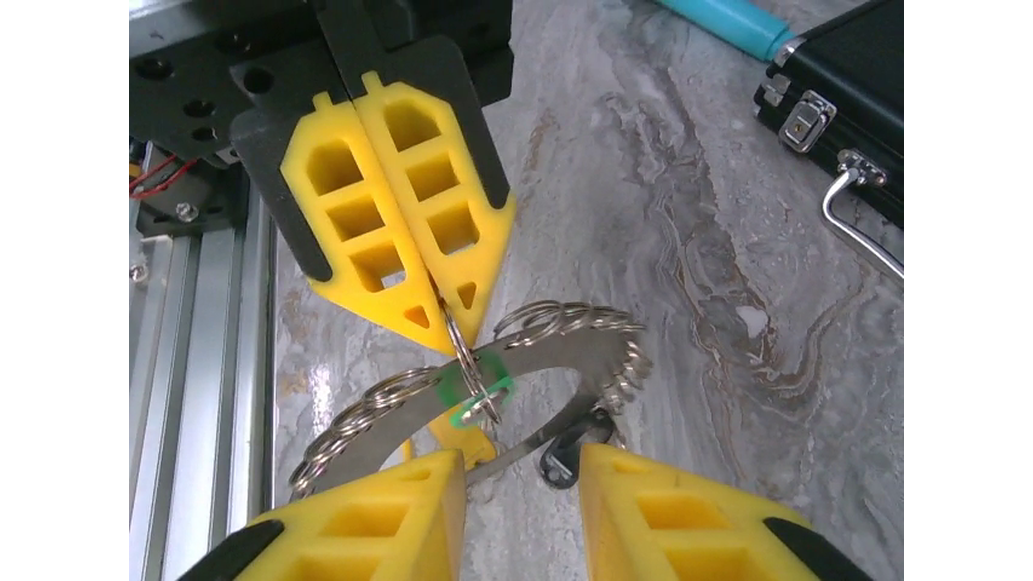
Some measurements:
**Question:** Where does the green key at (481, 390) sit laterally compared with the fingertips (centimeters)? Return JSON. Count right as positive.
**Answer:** {"right_cm": -1.0}

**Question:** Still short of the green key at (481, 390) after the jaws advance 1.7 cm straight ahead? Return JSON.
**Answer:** {"result": true}

